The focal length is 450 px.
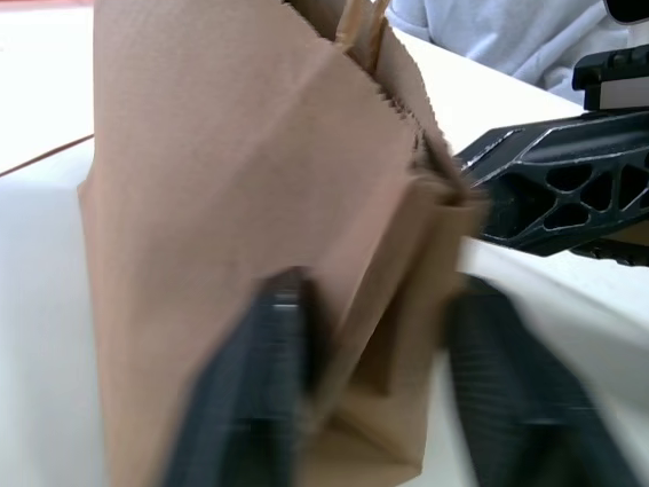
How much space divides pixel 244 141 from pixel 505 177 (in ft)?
0.18

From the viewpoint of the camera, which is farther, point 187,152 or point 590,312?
point 590,312

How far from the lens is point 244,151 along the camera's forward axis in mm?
98

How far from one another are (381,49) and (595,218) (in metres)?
0.06

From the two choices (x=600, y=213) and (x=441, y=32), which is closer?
(x=600, y=213)

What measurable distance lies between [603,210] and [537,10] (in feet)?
2.29

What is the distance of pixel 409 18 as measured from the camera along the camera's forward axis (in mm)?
783

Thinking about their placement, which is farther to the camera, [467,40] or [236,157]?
[467,40]

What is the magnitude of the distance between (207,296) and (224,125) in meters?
0.04

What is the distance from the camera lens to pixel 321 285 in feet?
0.29

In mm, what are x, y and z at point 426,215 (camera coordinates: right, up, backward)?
(17, 5, -78)

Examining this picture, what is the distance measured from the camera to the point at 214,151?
103 millimetres

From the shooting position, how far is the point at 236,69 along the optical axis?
10.3 cm

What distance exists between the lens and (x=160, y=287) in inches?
4.42

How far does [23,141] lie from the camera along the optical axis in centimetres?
25.0

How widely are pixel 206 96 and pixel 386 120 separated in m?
0.05

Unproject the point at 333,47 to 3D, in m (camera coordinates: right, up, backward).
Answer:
(0.002, 0.037, -0.085)

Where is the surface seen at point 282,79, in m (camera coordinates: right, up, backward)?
(-0.009, 0.034, -0.094)

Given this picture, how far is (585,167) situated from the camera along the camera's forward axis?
0.10 m

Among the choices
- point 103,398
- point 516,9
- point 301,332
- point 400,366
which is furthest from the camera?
point 516,9

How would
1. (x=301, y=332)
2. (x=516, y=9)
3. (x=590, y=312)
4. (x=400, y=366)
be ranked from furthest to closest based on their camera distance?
(x=516, y=9) > (x=590, y=312) > (x=400, y=366) > (x=301, y=332)

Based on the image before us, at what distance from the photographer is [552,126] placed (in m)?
0.10
